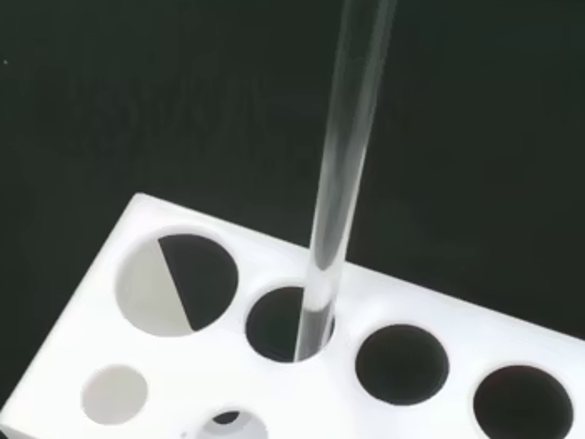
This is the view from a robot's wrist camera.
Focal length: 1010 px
**Question:** Which has the larger distance to the camera, the surface at (579, 151) or the surface at (270, 287)?
**Answer:** the surface at (579, 151)

**Question:** Give the depth of the surface at (270, 104) relative to the camera.
**Answer:** 39.8 centimeters

**Question:** From where this photo was taken, how far away is the surface at (584, 398)?
**Answer:** 23.0 centimeters

**Question:** distance from the surface at (579, 151) to the surface at (270, 104)?
**Answer:** 11.7 centimeters

**Question:** I'm wondering how far the surface at (234, 232) is from the surface at (584, 398).
**Answer:** 9.5 centimeters

**Question:** what is distance of the surface at (244, 349) to the camera
**Answer:** 24.3 centimeters

**Question:** Looking at this photo, what's the depth of the surface at (410, 424)?
**Answer:** 23.0 centimeters

**Question:** Under 10 centimeters from the camera, the surface at (234, 232)?
**Answer:** nope

